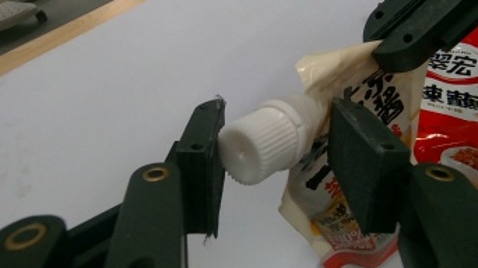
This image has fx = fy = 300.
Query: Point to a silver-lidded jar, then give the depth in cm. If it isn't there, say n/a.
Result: n/a
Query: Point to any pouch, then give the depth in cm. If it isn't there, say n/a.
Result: (312, 197), 13 cm
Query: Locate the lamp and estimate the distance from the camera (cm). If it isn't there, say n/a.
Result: n/a
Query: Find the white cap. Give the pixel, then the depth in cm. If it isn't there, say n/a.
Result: (264, 141), 9 cm
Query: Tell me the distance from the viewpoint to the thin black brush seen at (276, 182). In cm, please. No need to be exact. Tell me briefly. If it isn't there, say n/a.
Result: n/a
